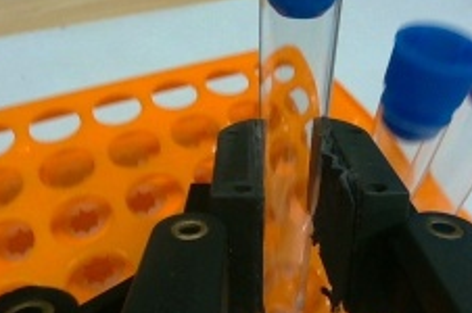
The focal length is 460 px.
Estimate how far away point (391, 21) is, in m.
0.32
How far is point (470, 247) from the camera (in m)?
0.07
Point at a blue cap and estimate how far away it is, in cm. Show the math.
Position in the image: (439, 59)
Endpoints: (387, 70), (464, 96)
Apparent span = sqrt((464 - 387)^2 + (96 - 70)^2) = 81 px
True span ≈ 1.4 cm
Distance = focal length * true span / apparent span = 460 * 1.4 / 81 = 8.0 cm
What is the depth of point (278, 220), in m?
0.08
